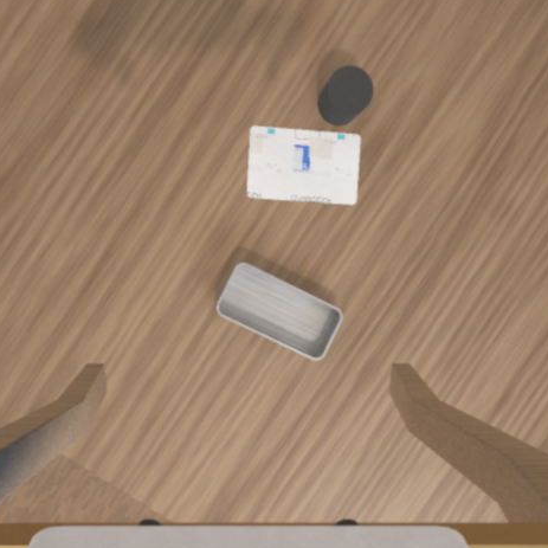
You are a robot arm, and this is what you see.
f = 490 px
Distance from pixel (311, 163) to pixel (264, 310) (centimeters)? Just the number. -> 11.9
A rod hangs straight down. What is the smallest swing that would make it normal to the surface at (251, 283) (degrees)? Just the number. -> 0
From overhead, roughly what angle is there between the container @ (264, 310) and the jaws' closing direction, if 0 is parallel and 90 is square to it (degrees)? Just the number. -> 26
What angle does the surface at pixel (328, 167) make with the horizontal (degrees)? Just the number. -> 0
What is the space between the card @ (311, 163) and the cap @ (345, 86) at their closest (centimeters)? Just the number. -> 0.5
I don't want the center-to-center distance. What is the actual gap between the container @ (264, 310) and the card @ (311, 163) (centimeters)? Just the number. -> 5.0
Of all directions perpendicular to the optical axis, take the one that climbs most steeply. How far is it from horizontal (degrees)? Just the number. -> 8
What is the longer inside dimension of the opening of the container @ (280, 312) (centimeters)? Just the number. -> 8.7
